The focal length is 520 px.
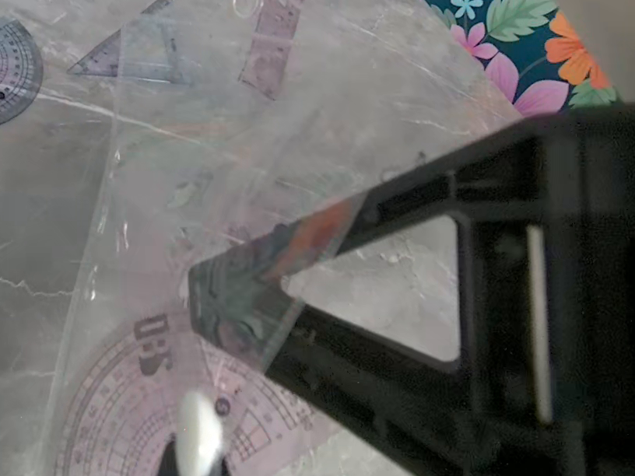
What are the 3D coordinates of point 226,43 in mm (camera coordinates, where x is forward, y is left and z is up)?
(381, 70, 140)

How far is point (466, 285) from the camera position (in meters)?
0.100

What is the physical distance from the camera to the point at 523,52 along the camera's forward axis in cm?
61.5

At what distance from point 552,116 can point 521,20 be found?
22.78 inches

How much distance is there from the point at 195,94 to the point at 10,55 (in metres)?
0.121

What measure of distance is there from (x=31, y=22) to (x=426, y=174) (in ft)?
0.981

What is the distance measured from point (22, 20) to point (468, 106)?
39.6 cm

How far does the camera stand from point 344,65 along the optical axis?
1.469 feet

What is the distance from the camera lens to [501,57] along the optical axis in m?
0.630

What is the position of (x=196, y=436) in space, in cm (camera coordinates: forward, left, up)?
(9.2, 2.1, -3.2)

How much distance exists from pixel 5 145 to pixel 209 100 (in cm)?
14.0

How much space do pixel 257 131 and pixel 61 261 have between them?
0.163m

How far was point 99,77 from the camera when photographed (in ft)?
0.992

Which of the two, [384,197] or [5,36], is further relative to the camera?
[5,36]

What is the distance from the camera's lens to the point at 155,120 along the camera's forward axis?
31.3 cm

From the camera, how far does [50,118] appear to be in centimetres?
27.3

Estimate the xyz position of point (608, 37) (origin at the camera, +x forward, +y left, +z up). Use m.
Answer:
(0.112, -0.054, 0.037)

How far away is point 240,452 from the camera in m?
0.262

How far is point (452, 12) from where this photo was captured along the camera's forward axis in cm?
63.9
